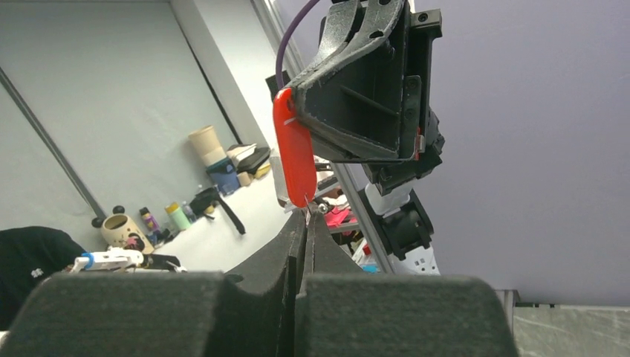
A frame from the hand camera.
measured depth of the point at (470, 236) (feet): 2.6
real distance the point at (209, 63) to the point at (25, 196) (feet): 6.4
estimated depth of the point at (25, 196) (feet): 6.6
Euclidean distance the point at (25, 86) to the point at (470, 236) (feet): 9.2
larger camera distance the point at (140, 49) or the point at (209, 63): point at (209, 63)
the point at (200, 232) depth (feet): 8.4
